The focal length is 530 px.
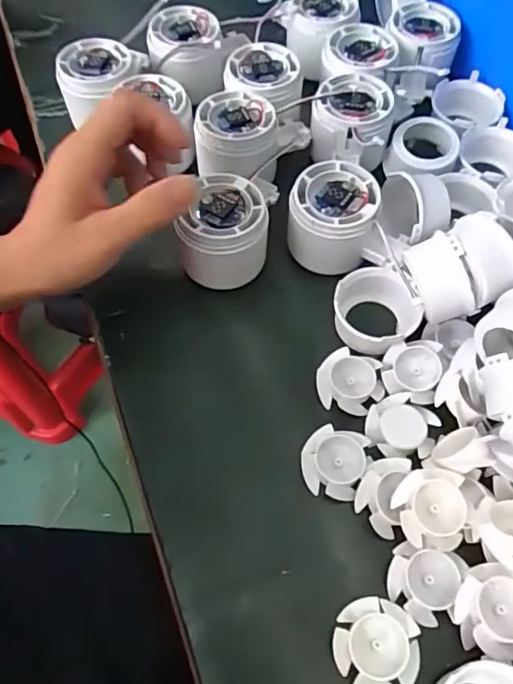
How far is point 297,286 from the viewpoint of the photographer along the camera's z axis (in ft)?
1.219

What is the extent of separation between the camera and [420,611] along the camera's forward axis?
255mm

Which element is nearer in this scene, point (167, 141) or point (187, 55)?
point (167, 141)

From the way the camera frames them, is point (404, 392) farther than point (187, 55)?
No

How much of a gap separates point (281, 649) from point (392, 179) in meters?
0.291

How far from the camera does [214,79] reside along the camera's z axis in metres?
0.428

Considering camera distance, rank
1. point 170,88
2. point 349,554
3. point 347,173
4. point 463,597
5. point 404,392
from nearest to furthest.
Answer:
point 463,597, point 349,554, point 404,392, point 347,173, point 170,88

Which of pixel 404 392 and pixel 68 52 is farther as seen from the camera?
pixel 68 52

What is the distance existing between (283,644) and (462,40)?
1.459 feet

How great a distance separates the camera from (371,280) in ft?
1.122

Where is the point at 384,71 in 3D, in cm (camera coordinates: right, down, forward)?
(9.5, -20.1, 39.7)

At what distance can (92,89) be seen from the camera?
0.385m

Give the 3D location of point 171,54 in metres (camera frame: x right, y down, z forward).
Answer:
(-0.063, -0.215, 0.402)

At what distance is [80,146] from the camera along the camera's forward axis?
28.1cm

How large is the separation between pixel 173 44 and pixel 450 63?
218 millimetres

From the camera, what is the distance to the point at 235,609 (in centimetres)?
26.6

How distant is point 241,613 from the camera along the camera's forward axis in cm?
26.5

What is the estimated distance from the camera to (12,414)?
0.982m

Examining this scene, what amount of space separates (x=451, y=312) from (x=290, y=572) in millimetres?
176

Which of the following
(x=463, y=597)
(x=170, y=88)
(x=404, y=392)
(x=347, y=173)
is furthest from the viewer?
(x=170, y=88)

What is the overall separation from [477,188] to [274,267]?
0.157 m

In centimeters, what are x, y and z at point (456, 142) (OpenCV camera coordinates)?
(14.3, -14.3, 38.0)

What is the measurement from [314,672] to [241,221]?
0.248 meters
